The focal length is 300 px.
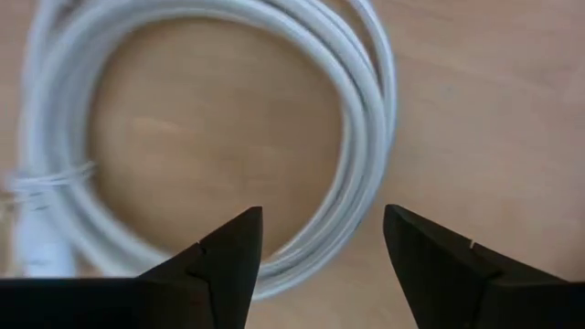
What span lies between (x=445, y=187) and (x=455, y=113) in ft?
0.109

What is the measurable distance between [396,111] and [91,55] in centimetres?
12.3

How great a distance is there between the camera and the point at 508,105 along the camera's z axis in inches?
4.94

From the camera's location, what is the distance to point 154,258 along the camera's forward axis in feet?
0.416

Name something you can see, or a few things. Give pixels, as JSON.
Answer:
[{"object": "white coiled cable", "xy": [367, 137]}]

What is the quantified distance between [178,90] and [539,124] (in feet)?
0.508

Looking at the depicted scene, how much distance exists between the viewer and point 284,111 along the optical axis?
122 mm

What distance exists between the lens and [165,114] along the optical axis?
121mm

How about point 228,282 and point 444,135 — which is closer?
point 228,282

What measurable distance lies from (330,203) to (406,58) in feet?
0.222

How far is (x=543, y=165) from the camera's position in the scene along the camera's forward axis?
13.3 cm

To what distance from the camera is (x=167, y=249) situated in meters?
0.135

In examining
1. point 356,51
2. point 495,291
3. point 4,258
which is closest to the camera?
point 495,291

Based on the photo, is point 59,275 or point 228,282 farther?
point 59,275

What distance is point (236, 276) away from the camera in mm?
73

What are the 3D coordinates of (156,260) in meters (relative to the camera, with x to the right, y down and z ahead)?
(-0.059, 0.041, 0.127)

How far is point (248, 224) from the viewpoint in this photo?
0.086 m

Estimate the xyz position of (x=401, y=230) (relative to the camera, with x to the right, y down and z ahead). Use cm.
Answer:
(3.3, 2.0, 9.0)
